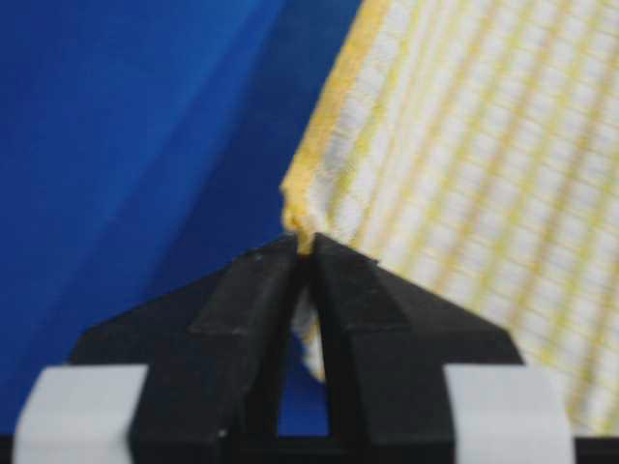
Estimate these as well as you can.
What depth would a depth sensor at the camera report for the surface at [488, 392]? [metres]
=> 0.069 metres.
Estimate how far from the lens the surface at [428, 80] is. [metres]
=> 0.232 metres.
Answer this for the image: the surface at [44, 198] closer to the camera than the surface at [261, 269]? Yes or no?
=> No.
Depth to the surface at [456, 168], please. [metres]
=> 0.221 metres.
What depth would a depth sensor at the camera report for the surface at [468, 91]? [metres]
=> 0.233 metres.
